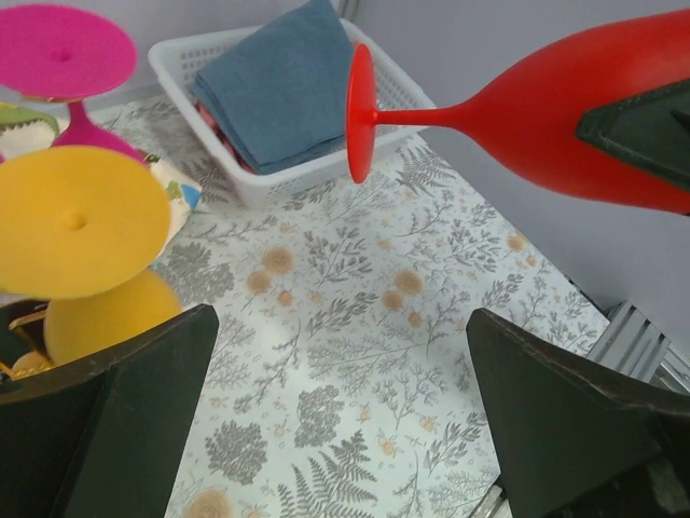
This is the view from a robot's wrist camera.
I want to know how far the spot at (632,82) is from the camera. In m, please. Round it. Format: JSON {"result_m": 0.17}
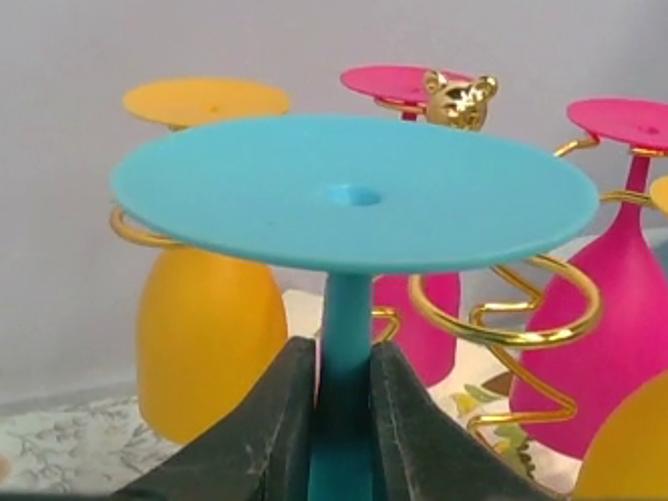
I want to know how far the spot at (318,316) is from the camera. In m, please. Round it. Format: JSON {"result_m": 0.68}
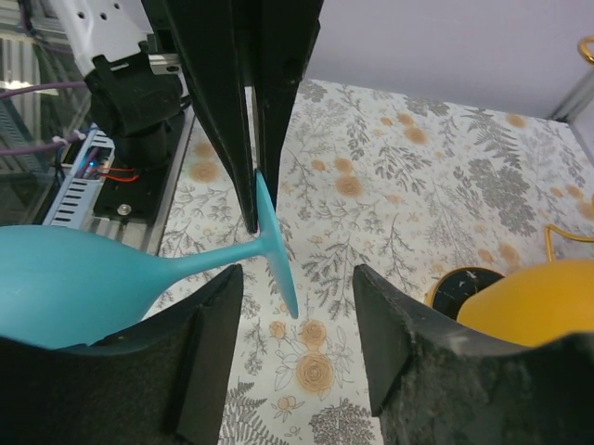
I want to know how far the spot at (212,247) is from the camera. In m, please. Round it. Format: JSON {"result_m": 0.43}
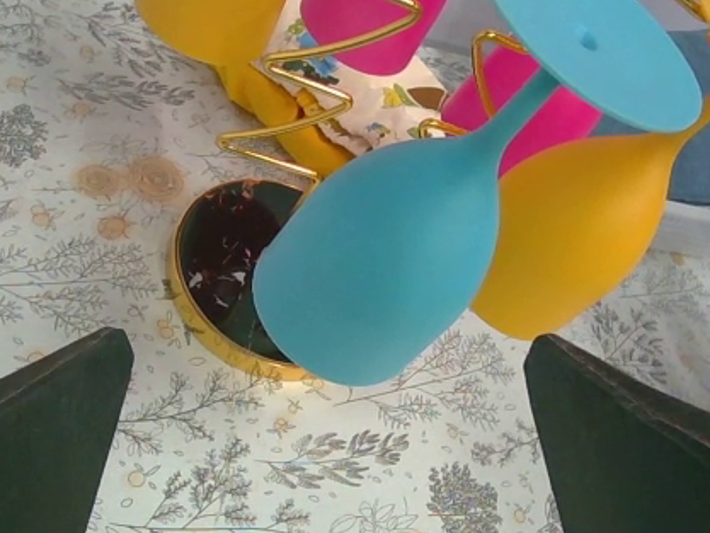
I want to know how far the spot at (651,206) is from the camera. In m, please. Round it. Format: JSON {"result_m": 0.29}
